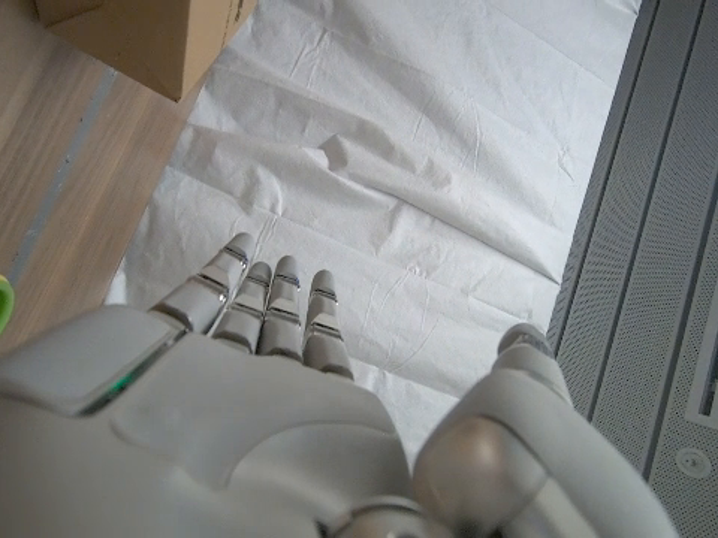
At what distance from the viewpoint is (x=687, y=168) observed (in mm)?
1368

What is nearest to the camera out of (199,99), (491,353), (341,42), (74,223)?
(74,223)

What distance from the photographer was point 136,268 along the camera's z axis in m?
0.50

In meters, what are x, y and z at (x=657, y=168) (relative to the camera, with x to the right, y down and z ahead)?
(1.205, -0.377, 1.458)

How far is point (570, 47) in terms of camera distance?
848mm

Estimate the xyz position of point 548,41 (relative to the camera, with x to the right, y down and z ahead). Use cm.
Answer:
(43.5, -48.9, 81.9)

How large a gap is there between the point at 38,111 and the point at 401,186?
1.753 ft

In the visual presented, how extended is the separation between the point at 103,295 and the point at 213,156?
265 millimetres

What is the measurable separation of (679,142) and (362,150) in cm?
150.6

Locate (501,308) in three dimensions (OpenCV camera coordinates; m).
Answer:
(0.311, 0.082, 0.756)

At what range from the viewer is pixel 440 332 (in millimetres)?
695

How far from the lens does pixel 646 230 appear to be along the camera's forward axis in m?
1.38

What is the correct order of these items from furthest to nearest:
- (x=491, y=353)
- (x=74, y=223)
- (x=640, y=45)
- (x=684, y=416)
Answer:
(x=640, y=45) → (x=684, y=416) → (x=491, y=353) → (x=74, y=223)

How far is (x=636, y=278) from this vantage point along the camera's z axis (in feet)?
4.40

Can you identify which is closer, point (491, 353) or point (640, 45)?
point (491, 353)

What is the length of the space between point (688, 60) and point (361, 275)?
184.4 cm

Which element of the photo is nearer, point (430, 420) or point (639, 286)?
point (430, 420)

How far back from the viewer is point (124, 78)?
299mm

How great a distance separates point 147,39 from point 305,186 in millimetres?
428

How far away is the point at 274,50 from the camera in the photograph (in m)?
0.61

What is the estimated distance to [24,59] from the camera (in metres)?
0.18

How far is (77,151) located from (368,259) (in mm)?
468

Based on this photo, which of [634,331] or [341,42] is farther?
[634,331]
